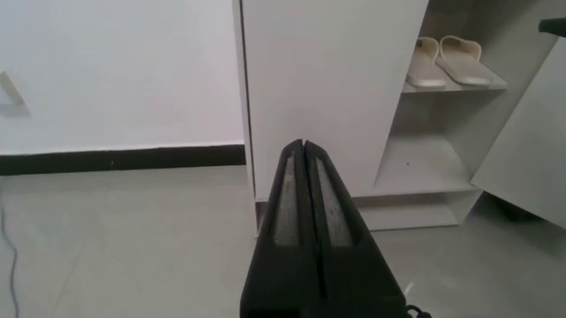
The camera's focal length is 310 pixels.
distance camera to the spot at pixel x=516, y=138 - 62 centimetres
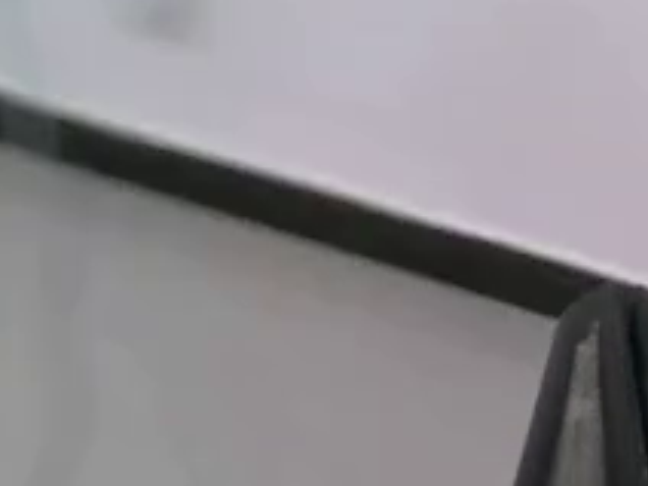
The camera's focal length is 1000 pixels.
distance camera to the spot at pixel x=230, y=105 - 95 centimetres
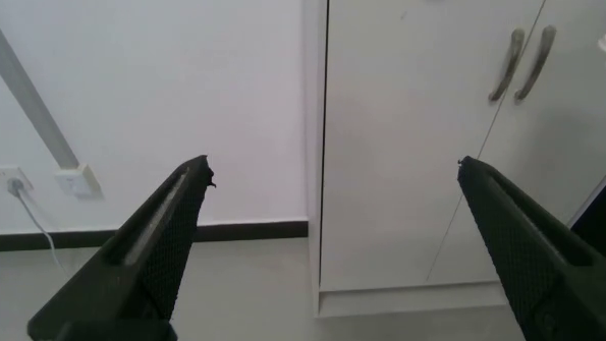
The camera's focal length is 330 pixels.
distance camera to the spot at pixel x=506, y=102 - 49 centimetres
